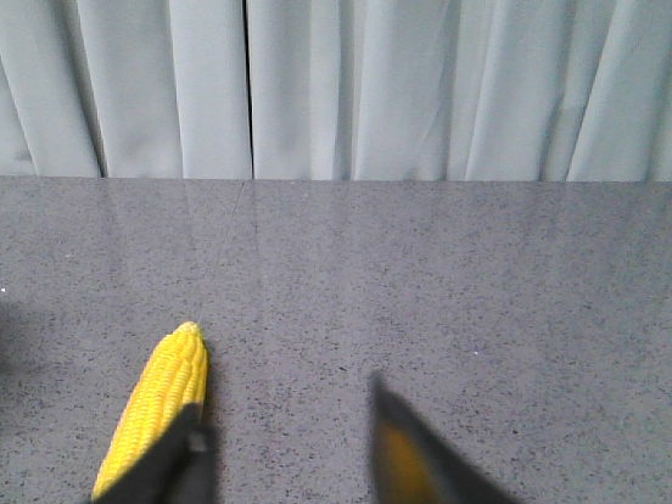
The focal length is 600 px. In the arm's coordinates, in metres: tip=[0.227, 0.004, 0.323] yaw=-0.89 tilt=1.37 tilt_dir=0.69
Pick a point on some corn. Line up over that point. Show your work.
Corn: at (173, 382)
Where the gripper would land: below the picture
Gap right in the picture ≈ -0.081 m
Gap up in the picture ≈ 0.210 m
Picture right, in the arm's axes = (cos(yaw), sin(yaw)) = (cos(-0.89), sin(-0.89)) = (0.629, -0.777)
Picture up, in the arm's axes = (-sin(yaw), cos(yaw)) = (0.777, 0.629)
Move = gap right × picture right + gap up × picture up = -0.081 × (0.629, -0.777) + 0.210 × (0.777, 0.629) = (0.112, 0.195) m
Goal = tip + move = (0.227, 0.004) + (0.112, 0.195) = (0.339, 0.199) m
Distance to move = √(0.112² + 0.195²) = 0.225 m
Lined up before moving (within 0.02 m)? 0.225 ≥ 0.02, so no
